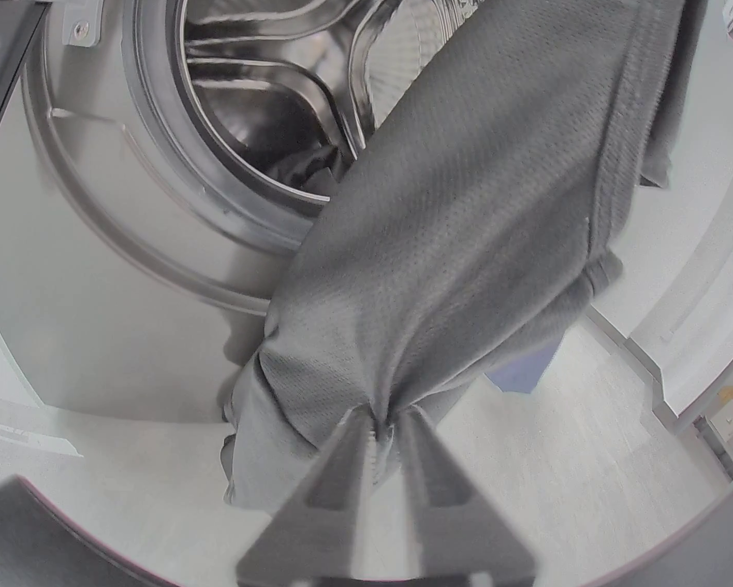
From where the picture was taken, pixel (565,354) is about 103 centimeters away.
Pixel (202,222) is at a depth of 16 centimeters.
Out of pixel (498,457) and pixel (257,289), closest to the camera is pixel (257,289).
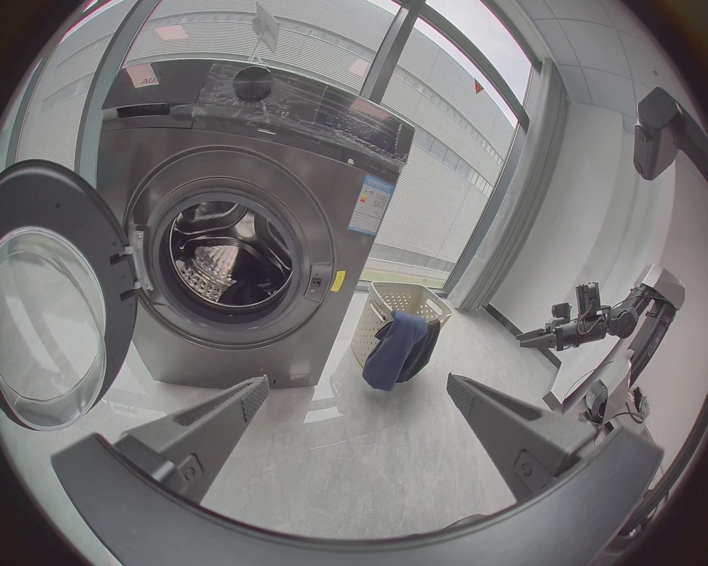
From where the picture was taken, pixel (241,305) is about 47 centimeters away.
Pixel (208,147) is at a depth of 21 centimeters.
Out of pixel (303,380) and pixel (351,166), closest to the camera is pixel (351,166).
